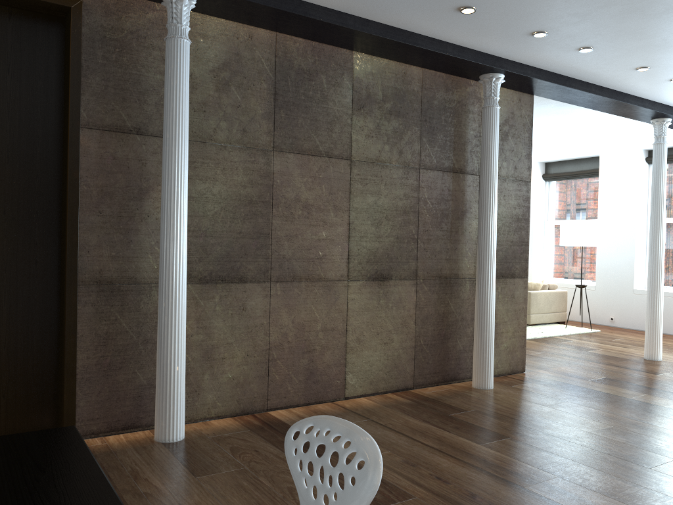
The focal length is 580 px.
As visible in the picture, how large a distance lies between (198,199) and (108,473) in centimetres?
186

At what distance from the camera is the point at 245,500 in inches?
116

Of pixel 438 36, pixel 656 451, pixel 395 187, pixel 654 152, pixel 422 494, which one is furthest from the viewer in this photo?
pixel 654 152

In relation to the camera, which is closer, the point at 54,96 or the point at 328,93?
the point at 54,96

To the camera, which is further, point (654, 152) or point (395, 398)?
point (654, 152)

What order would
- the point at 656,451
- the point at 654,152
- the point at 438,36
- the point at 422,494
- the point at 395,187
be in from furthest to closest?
the point at 654,152, the point at 395,187, the point at 438,36, the point at 656,451, the point at 422,494

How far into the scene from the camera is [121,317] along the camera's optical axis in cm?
387

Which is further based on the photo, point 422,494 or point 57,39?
point 57,39

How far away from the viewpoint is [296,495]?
9.91ft

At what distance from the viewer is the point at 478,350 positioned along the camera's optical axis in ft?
17.7

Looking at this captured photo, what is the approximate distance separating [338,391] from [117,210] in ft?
7.48

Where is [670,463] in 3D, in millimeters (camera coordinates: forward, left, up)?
(3615, -2073, -1306)

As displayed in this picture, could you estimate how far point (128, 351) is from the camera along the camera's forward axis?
154 inches

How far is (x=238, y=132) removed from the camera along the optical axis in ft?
14.1

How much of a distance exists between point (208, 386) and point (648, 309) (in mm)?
5489

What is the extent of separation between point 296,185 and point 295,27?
1.16m

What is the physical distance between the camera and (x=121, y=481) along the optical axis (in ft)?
10.3

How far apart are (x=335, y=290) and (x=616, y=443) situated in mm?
2303

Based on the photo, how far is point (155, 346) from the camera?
158 inches

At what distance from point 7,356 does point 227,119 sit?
2.16 meters

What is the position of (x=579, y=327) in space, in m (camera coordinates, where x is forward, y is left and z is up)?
(9.59, -4.00, -1.24)

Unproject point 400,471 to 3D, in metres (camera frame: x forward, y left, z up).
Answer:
(3.38, -0.37, -1.27)

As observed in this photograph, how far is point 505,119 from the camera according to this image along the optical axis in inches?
231
